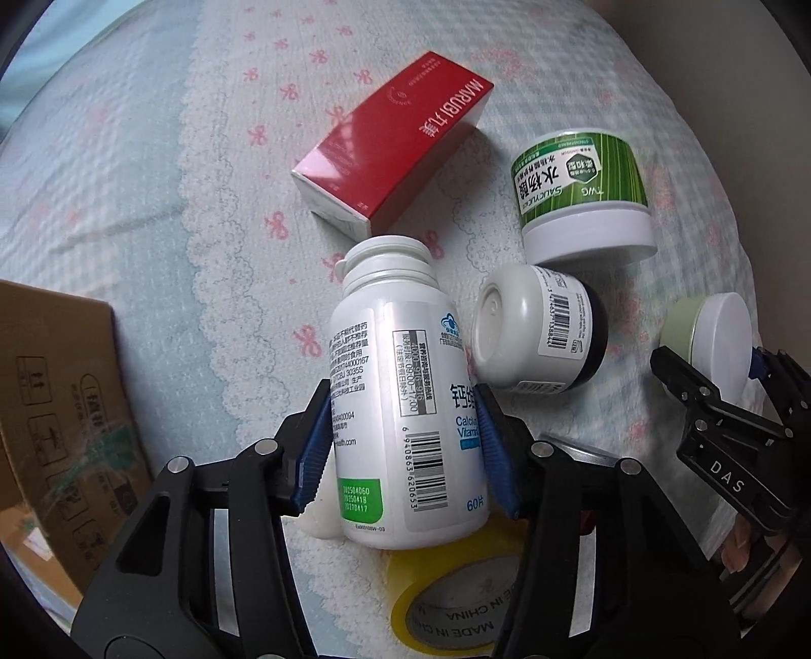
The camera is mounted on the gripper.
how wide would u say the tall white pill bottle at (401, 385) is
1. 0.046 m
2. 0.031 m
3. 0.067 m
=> 1. 0.046 m
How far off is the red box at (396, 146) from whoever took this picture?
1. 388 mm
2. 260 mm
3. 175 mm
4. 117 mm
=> 4. 117 mm
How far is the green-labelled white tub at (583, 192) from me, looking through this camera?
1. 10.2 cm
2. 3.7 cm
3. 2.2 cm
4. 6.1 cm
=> 1. 10.2 cm
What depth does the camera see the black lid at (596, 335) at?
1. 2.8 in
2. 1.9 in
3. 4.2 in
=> 3. 4.2 in
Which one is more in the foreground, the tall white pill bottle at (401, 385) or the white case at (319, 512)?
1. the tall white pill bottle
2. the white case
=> 1. the tall white pill bottle
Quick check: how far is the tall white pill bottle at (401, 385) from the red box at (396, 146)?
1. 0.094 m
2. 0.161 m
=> 1. 0.094 m
